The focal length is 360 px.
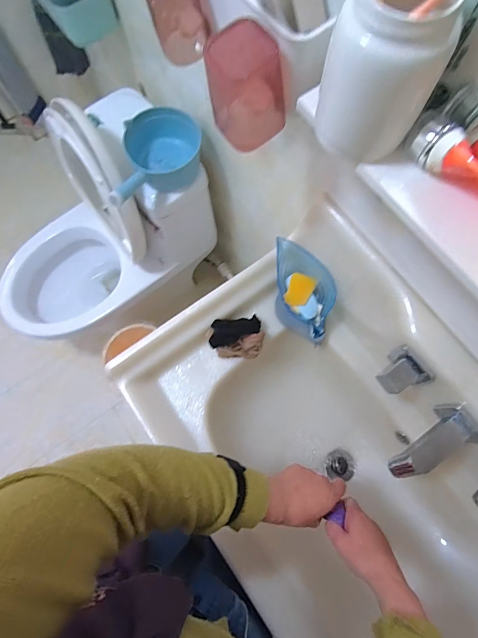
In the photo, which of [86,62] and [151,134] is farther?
[86,62]

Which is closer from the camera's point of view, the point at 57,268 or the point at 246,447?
the point at 246,447

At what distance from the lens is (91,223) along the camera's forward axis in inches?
50.11

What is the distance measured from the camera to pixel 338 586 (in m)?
0.591

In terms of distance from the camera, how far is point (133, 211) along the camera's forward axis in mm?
848

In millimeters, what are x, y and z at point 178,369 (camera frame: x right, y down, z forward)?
(-107, 89, 631)

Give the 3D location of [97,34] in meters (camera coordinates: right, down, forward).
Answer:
(-0.362, -0.728, 0.910)

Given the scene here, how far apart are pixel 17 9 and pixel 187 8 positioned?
1322 mm

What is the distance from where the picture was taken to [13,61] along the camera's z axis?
140.9 centimetres

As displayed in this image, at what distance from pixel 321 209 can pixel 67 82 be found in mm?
1528

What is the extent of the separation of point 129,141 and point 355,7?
2.274ft

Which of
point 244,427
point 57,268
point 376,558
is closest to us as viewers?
point 376,558

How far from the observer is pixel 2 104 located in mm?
1579

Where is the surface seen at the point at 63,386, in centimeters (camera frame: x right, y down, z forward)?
(-71.2, 27.2, 144.3)

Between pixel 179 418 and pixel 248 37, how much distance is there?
0.530 metres

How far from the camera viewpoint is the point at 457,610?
59.6cm

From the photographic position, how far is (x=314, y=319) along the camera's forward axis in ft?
1.975

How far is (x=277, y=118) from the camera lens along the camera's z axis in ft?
1.300

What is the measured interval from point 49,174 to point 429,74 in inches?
81.42

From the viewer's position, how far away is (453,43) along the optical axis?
24.4cm

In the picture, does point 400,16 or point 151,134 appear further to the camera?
point 151,134

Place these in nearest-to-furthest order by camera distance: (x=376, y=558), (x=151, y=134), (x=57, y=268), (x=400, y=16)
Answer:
(x=400, y=16) → (x=376, y=558) → (x=151, y=134) → (x=57, y=268)

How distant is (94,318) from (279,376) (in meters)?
0.719
